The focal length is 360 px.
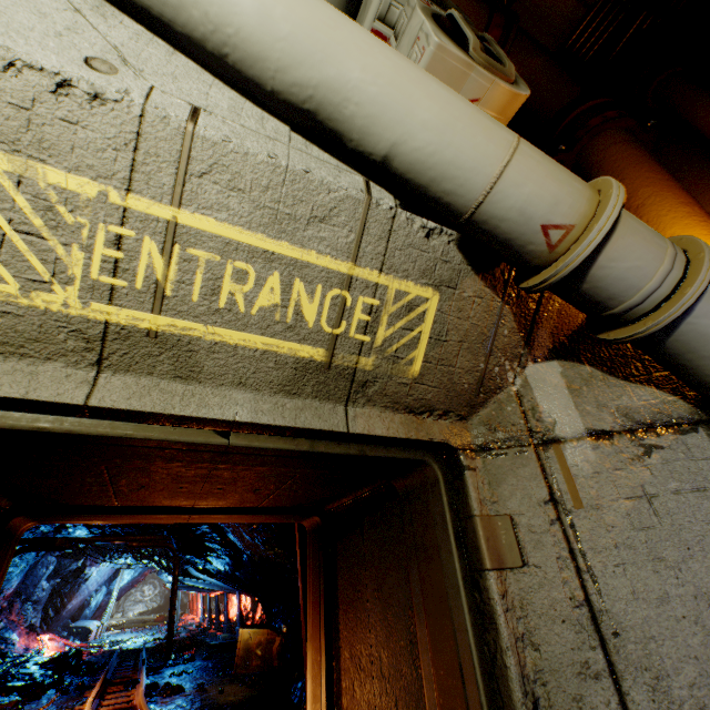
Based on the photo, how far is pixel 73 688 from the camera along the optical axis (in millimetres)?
8914

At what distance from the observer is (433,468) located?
5.38 feet

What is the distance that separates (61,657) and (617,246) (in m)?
17.8

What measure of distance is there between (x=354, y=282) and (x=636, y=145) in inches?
126

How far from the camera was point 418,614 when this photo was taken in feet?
5.17

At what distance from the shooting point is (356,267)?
4.44 ft

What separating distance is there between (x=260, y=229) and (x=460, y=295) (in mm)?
876

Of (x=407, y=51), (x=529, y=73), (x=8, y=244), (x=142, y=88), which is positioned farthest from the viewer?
(x=529, y=73)

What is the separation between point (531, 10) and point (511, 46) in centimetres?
98

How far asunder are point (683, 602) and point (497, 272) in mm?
1383

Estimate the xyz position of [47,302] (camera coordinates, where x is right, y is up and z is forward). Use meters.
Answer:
(-0.89, 0.15, 1.03)

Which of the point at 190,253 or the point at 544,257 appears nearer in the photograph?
the point at 190,253

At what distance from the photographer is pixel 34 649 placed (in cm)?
1213

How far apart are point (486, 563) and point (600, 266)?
1173 mm

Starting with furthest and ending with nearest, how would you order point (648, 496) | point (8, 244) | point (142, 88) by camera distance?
point (648, 496), point (142, 88), point (8, 244)

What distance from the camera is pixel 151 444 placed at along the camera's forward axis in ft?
4.00

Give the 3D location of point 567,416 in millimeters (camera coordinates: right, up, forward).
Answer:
(975, -283, 1629)

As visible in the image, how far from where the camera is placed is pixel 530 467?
155cm

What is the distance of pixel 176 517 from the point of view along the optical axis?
2404 millimetres

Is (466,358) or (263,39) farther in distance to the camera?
(466,358)

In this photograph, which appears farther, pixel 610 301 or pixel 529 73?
pixel 529 73

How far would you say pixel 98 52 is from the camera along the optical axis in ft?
3.45

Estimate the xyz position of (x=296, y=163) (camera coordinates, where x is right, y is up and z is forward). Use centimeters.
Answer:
(-20, 66, 122)
